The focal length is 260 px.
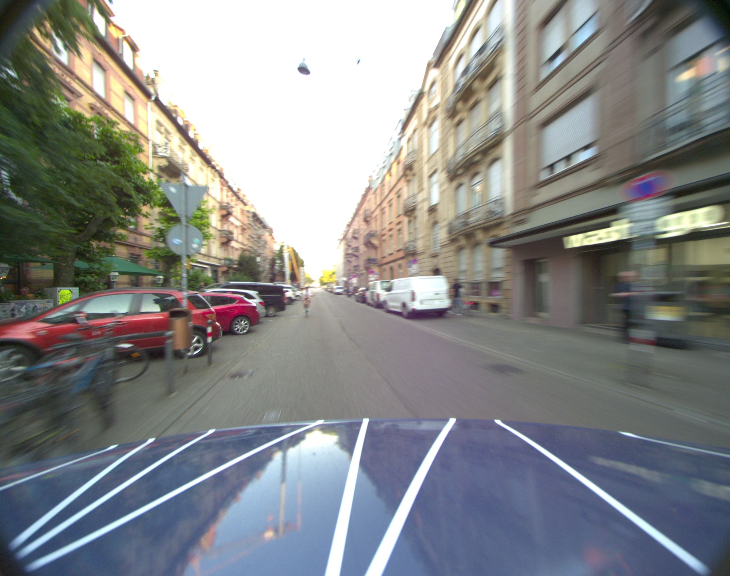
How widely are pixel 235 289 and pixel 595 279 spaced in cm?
1446

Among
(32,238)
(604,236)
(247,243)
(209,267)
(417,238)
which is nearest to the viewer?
(32,238)

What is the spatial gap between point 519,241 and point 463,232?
4.56 m

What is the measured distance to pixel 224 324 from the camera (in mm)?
8380

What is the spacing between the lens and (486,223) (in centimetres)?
1145

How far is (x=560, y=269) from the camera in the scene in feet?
27.2

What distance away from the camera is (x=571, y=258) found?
312 inches

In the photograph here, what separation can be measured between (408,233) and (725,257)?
55.0 ft

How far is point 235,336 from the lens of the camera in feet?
28.3

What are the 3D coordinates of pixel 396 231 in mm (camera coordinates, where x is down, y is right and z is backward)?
(-5949, 3005, -25832)

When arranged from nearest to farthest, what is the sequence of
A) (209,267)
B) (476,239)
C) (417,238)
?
(476,239), (417,238), (209,267)

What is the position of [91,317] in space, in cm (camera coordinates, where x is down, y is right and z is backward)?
(49, -511, -476)

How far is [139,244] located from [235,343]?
1586 cm

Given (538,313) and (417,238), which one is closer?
(538,313)

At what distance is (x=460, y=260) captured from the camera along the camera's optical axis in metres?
14.7

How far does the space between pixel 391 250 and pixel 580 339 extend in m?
22.2

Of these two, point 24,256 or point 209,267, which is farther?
point 209,267

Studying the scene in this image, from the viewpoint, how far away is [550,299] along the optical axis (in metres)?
8.60

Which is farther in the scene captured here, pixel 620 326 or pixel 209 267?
pixel 209 267

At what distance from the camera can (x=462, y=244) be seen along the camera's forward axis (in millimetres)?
13549

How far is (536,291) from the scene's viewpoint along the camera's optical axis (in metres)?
9.90

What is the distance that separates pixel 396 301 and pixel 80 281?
504 inches

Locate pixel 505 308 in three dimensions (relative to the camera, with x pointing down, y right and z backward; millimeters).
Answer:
(723, 5835, -10787)
